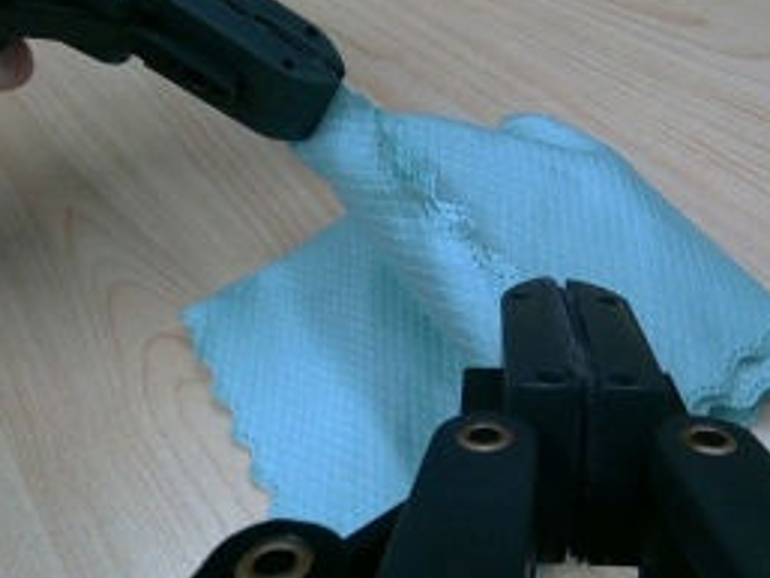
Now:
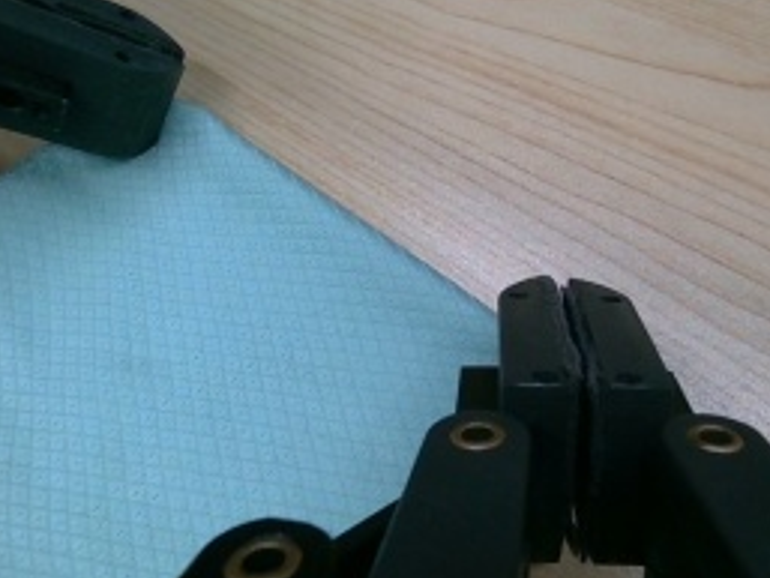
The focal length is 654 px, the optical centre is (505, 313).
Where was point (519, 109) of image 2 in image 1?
[752, 126]
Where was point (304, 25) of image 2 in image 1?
[606, 63]
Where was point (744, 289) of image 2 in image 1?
out of view
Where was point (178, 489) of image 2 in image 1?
hidden
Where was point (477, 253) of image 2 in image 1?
[721, 205]
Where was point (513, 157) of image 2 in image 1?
[746, 153]
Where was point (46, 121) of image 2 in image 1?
moved
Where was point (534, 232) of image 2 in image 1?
[759, 197]
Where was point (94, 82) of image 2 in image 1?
moved
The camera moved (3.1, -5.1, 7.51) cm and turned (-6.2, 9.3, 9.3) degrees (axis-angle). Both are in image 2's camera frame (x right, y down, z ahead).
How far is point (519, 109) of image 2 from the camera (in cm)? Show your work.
Same point in image 1: (752, 126)
Lens distortion: small
Corrected for the turn = (752, 126) rotated by (6.2, -9.3, -9.3) degrees = (606, 27)
Shift in x = 606 - 519 = 87 px
Pixels from centre = 606 - 505 = 101 px
Depth = (focal length × move right - pixels from centre × move ahead) / shift = (654 × 3.1 - 101 × 7.51) / 87 = (2027.4 - 758.51) / 87 = 1268.89 / 87 = 14.6 cm
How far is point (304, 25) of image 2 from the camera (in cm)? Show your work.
Same point in image 1: (606, 63)
Lens distortion: small
Corrected for the turn = (606, 63) rotated by (6.2, -9.3, -9.3) degrees = (452, -25)
Shift in x = 452 - 304 = 148 px
Pixels from centre = 452 - 505 = -53 px
Depth = (focal length × move right - pixels from centre × move ahead) / shift = (654 × 3.1 - (-53) × 7.51) / 148 = (2027.4 - (-398.03)) / 148 = 2425.43 / 148 = 16.4 cm
